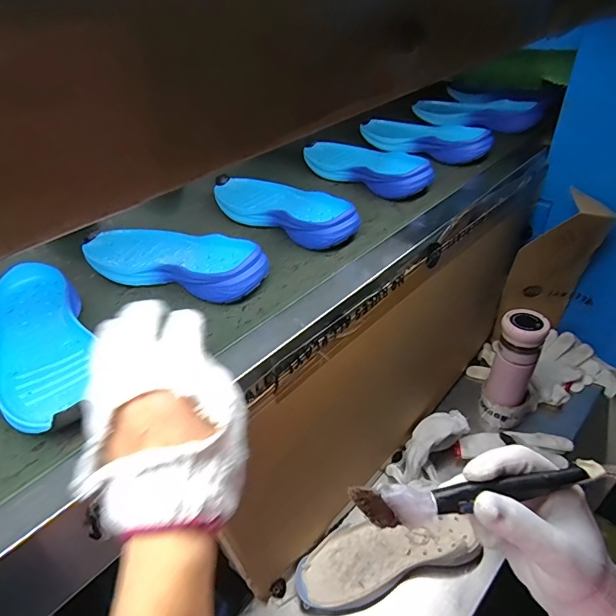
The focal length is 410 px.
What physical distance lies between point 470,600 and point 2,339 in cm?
65.5

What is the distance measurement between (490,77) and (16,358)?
93.5 cm

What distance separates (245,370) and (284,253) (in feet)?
0.650

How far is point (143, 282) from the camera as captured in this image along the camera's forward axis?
0.494 meters

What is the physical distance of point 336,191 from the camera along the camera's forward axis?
667mm

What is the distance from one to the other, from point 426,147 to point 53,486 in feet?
2.258

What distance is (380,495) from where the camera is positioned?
26.3 centimetres

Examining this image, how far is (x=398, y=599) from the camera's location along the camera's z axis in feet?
1.936

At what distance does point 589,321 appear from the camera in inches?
32.87

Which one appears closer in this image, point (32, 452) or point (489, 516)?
point (489, 516)

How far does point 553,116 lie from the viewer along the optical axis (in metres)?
0.777

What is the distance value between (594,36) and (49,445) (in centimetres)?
81.5

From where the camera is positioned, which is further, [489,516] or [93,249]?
[93,249]

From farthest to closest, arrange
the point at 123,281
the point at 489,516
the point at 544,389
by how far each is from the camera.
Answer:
1. the point at 544,389
2. the point at 123,281
3. the point at 489,516

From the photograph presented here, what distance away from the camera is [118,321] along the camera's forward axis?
0.298 m

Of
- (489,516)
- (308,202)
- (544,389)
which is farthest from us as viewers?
(544,389)

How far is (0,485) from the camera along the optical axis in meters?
0.312

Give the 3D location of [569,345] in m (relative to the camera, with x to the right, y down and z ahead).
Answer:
(0.538, 0.076, 0.854)

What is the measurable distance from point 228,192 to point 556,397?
27.71 inches

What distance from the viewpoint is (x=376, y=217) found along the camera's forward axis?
0.579m

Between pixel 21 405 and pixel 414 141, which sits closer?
pixel 21 405

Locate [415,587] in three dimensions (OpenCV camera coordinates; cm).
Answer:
(15.5, 40.4, 59.9)

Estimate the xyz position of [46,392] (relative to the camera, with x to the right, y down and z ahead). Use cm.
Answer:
(-22.8, 7.3, 36.0)
